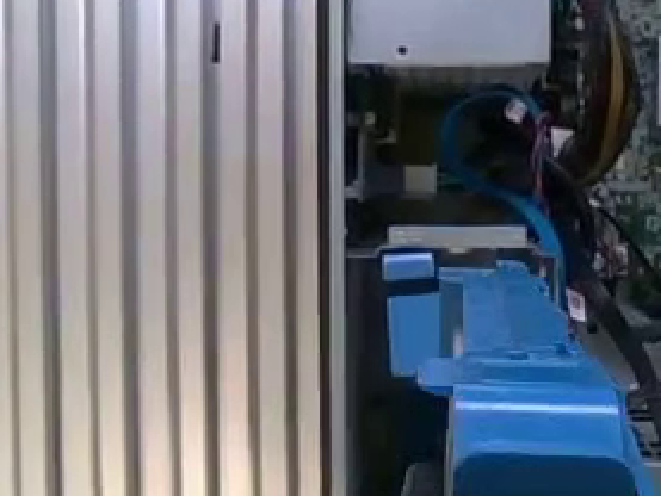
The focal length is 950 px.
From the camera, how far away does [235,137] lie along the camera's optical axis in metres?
0.464

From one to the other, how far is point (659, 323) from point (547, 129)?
127mm

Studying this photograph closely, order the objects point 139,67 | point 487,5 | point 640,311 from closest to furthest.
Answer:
point 487,5 < point 640,311 < point 139,67

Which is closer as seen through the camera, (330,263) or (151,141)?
(330,263)

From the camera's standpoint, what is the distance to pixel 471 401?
119 mm

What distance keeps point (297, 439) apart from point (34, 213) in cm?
16.9

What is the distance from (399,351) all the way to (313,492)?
19.2cm

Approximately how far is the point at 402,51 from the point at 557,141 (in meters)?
0.119

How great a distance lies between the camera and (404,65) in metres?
0.288

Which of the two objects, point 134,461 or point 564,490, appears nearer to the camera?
point 564,490

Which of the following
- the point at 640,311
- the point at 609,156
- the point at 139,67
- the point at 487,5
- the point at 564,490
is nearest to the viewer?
the point at 564,490

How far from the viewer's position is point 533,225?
34.2 cm

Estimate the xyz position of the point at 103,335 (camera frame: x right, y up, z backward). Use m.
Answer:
(-0.110, -0.042, -0.479)

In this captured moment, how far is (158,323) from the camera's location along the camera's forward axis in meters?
0.475

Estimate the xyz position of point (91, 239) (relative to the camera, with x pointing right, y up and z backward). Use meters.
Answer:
(-0.115, 0.004, -0.476)

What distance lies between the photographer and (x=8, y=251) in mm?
481

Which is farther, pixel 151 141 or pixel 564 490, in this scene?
pixel 151 141

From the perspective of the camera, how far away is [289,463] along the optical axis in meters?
0.475

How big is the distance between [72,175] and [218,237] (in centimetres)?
7.7

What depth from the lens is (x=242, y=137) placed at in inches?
18.26

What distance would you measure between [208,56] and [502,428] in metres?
0.380

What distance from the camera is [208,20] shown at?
18.22 inches

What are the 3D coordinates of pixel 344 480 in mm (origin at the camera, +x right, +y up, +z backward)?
(5, -72, -296)
